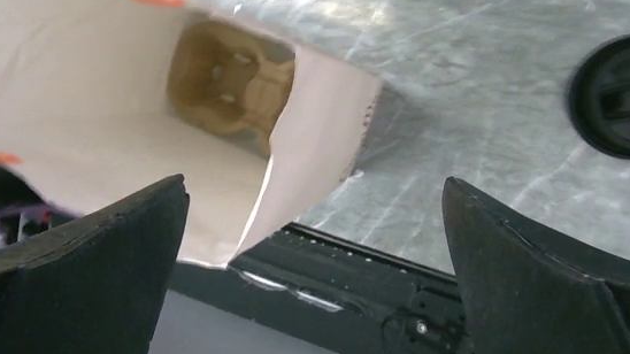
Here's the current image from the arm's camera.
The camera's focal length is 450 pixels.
- Do we move right or left to line up with the paper bag located at (62, 63)? Tell me briefly.
- For the paper bag located at (62, 63), it's left.
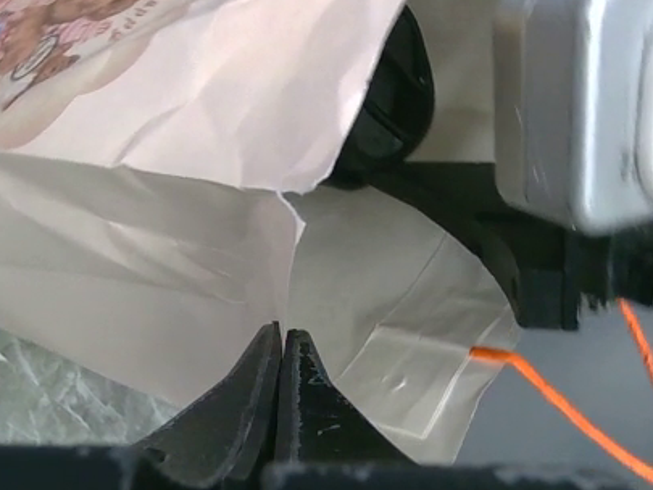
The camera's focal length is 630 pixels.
- Do we move right or left to line up with the paper bag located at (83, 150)? Tell me briefly.
- For the paper bag, it's left.
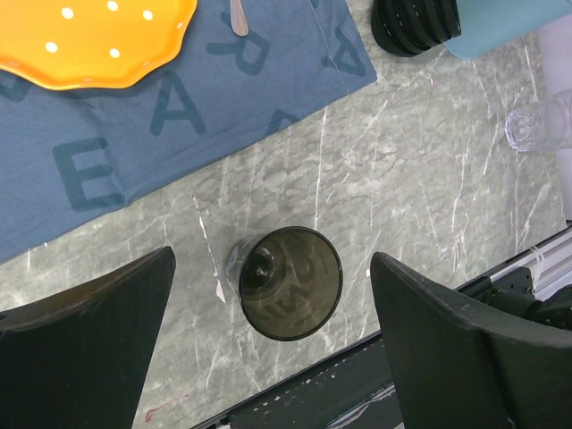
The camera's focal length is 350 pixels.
- Do we move right or left to line up with the spoon? Tell me briefly.
- For the spoon, it's left.
